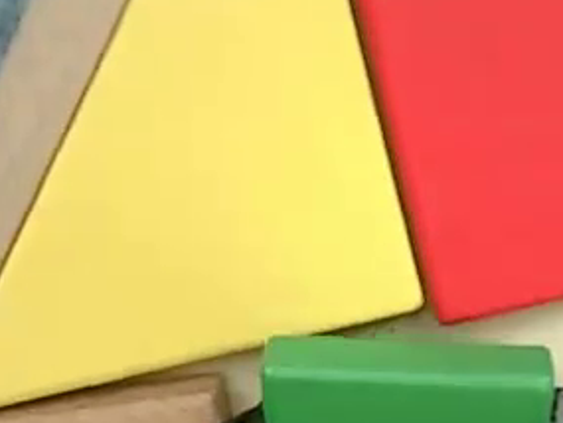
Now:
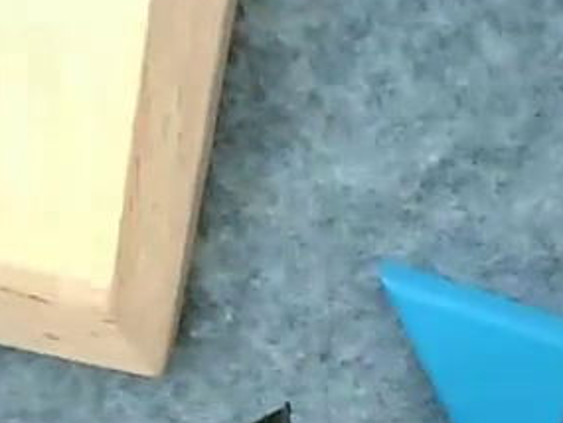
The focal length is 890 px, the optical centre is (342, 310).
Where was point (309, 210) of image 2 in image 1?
out of view
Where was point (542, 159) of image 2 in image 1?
out of view
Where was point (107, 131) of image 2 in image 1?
out of view
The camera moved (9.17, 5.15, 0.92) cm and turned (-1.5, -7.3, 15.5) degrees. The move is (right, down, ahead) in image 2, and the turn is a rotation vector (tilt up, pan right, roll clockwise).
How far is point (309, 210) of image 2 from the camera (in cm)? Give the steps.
Match in image 1: out of view, so can't triangulate
Depth by eye ≈ 13.2 cm
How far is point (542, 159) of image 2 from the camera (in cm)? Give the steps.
Match in image 1: out of view, so can't triangulate
Depth by eye ≈ 12.7 cm
